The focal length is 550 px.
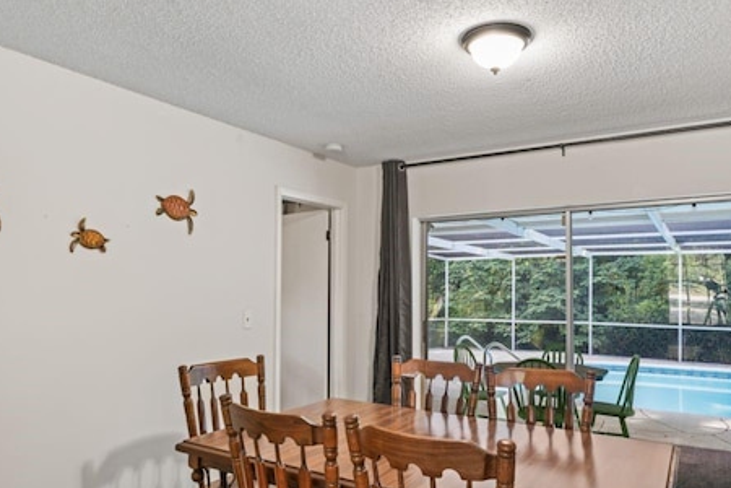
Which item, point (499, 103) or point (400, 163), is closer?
point (499, 103)

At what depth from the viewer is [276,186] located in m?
3.98

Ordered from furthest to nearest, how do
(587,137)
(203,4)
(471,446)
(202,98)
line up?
(587,137), (202,98), (203,4), (471,446)

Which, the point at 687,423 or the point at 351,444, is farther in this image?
the point at 687,423

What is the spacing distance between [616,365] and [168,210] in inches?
131

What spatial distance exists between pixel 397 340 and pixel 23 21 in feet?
10.0

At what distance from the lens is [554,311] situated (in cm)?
399

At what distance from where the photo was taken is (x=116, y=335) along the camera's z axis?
2.88 m

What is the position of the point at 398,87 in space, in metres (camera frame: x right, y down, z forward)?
(0.18, -0.81, 2.91)

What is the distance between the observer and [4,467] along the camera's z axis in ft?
7.79

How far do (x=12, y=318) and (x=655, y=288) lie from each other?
3.95 metres

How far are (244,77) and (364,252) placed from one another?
216 centimetres

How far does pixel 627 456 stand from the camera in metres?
1.93

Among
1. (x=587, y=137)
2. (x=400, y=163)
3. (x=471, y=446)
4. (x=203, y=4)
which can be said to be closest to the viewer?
(x=471, y=446)

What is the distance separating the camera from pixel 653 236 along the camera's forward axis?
3.96 metres

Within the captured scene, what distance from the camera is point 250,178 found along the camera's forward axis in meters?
3.78

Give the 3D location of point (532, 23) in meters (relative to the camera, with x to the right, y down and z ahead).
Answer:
(0.66, -0.87, 2.22)

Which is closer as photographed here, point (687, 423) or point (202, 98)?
point (202, 98)

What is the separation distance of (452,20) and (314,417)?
1.83 meters

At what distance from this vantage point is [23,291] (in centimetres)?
251

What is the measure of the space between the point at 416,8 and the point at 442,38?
0.88ft

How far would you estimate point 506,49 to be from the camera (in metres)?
2.27

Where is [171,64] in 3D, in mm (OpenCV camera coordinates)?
(-914, -841, 2677)
